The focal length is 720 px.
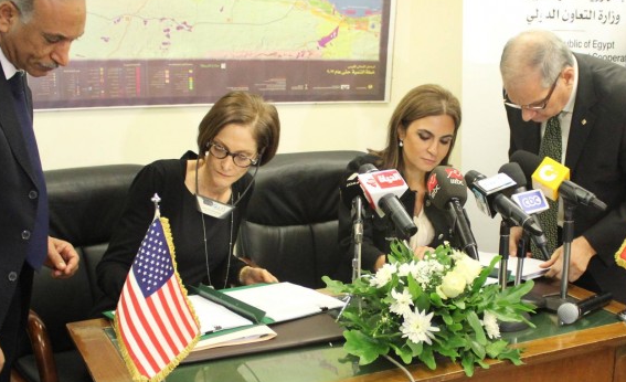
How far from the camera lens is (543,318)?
2.07 metres

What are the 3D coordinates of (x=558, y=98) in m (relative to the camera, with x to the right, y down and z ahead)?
(0.84, -0.32, 2.49)

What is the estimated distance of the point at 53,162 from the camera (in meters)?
2.87

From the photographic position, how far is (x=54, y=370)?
81.4 inches

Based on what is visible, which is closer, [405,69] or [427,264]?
[427,264]

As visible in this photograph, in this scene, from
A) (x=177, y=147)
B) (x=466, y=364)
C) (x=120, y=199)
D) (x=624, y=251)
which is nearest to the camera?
(x=466, y=364)

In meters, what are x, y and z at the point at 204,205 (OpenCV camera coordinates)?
(-0.35, 0.05, 2.29)

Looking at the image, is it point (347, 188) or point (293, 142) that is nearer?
point (347, 188)

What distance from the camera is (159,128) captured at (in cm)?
307

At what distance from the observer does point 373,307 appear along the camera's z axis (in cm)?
176

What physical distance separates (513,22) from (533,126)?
2.68 ft

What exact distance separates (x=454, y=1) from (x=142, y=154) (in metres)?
1.78

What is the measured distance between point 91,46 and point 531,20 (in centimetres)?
201

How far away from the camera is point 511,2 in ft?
10.9

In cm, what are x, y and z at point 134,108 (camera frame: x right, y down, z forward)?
(-76, -35, 299)

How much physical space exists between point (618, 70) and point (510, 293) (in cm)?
122

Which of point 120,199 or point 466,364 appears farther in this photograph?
point 120,199

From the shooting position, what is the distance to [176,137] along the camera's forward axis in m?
3.12

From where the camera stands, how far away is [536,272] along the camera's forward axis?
233 centimetres

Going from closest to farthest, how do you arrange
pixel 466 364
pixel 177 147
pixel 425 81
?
pixel 466 364, pixel 177 147, pixel 425 81

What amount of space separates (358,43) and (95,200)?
1568 mm

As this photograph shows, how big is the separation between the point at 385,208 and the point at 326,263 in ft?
3.95

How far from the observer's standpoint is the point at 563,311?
2.01 meters
